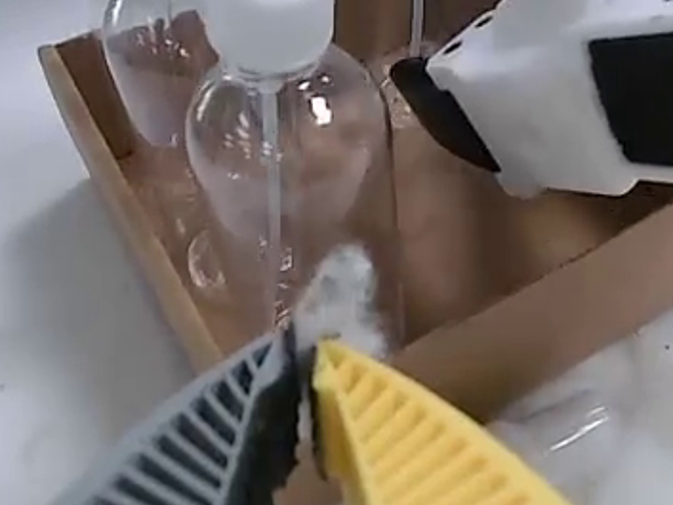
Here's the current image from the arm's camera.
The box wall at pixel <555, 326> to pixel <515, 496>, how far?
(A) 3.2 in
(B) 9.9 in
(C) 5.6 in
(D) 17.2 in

C

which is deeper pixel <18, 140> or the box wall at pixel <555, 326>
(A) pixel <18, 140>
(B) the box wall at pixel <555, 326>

A

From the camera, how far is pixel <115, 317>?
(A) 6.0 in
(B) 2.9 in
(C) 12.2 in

C

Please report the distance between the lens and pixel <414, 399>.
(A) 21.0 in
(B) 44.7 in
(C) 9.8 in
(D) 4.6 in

D

